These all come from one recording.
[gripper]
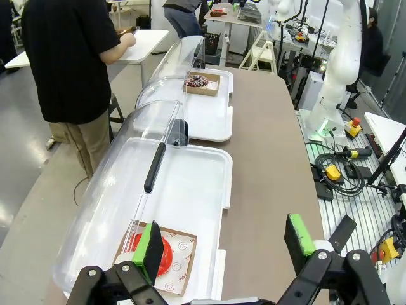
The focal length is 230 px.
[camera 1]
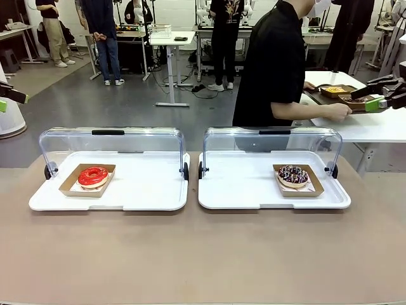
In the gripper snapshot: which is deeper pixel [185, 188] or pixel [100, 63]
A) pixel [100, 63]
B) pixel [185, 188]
A
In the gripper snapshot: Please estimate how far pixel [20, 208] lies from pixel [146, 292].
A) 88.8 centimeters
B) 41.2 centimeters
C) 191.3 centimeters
C
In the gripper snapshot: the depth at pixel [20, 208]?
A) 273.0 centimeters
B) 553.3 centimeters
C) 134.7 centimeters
C
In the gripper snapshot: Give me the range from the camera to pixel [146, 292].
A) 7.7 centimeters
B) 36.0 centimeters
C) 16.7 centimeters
A
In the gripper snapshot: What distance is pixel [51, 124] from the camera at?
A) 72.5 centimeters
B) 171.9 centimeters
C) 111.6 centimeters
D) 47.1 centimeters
B
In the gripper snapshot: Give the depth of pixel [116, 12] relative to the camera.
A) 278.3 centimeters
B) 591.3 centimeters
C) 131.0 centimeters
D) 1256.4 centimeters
A
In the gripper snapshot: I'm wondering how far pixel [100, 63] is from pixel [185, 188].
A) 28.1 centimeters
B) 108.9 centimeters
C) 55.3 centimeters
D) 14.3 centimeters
C
